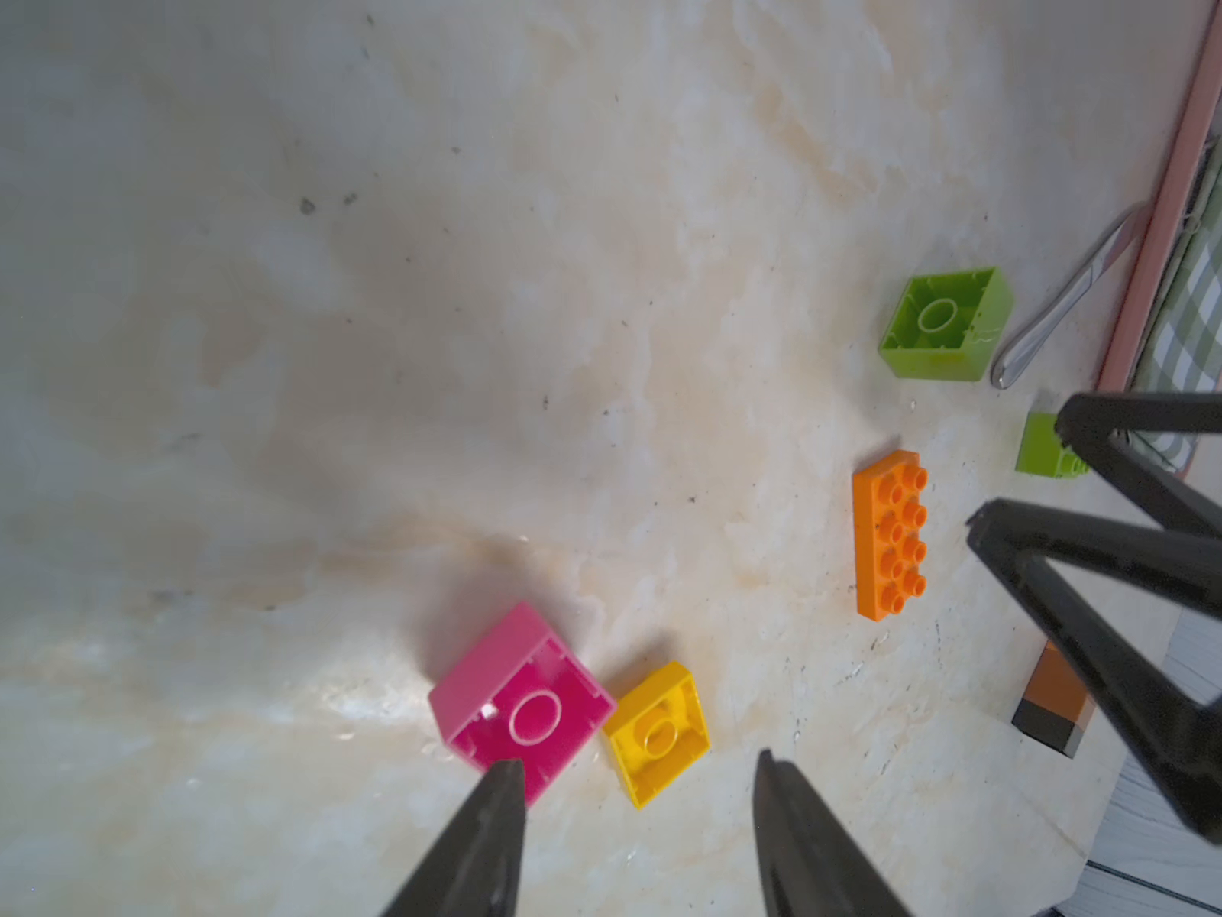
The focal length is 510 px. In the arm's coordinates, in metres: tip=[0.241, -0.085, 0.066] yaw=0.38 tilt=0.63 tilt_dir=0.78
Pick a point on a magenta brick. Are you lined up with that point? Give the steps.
Magenta brick: at (522, 704)
Where the gripper would land if it went straight down: (544, 674)
Offset right in the picture: about -0.006 m
Offset up in the picture: about -0.005 m
Picture right, in the arm's axes = (cos(yaw), sin(yaw)) = (cos(0.38), sin(0.38)) = (0.929, 0.371)
Picture up, in the arm's axes = (-sin(yaw), cos(yaw)) = (-0.371, 0.929)
Move = offset right * picture right + offset up * picture up = -0.006 * (0.929, 0.371) + (-0.005) * (-0.371, 0.929) = (-0.004, -0.007) m
Goal = tip + move = (0.241, -0.085) + (-0.004, -0.007) = (0.237, -0.092) m
Distance to move = sqrt((-0.004)^2 + (-0.007)^2) = 0.008 m
Lined up (within 0.02 m)? 0.008 < 0.02, so yes
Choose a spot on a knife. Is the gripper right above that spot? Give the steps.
Knife: at (1016, 354)
Where the gripper would land if it went straight down: (544, 674)
Offset right in the picture: about 0.259 m
Offset up in the picture: about 0.070 m
Picture right, in the arm's axes = (cos(yaw), sin(yaw)) = (cos(0.38), sin(0.38)) = (0.929, 0.371)
Picture up, in the arm's axes = (-sin(yaw), cos(yaw)) = (-0.371, 0.929)
Move = offset right * picture right + offset up * picture up = 0.259 * (0.929, 0.371) + 0.070 * (-0.371, 0.929) = (0.215, 0.161) m
Goal = tip + move = (0.241, -0.085) + (0.215, 0.161) = (0.456, 0.076) m
Distance to move = sqrt(0.215^2 + 0.161^2) = 0.269 m
Lined up (within 0.02 m)? 0.269 >= 0.02, so no
